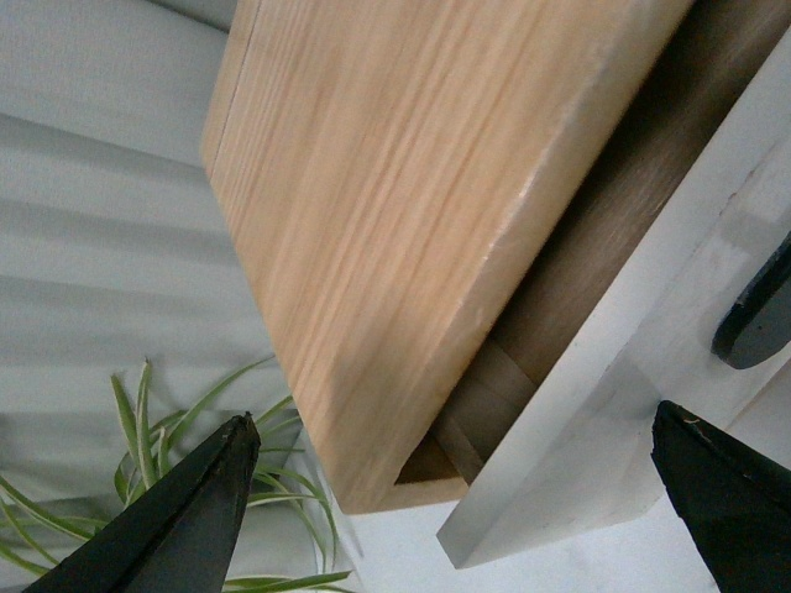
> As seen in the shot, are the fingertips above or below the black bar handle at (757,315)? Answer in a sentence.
In the shot, the fingertips are below the black bar handle at (757,315).
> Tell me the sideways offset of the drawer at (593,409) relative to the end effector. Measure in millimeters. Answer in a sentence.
Seen from the wrist camera, the drawer at (593,409) is offset from the fingertips by 26 millimetres right.
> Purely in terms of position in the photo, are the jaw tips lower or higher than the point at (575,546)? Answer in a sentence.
In the photo, the jaw tips appear higher than the point at (575,546).
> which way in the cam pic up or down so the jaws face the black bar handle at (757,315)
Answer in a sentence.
In the camera picture, the jaws need to travel toward the black bar handle at (757,315) by going up.
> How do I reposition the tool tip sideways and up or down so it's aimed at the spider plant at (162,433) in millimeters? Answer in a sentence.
The end effector points straight at the spider plant at (162,433) after shifting 227 millimetres left and 265 millimetres down.
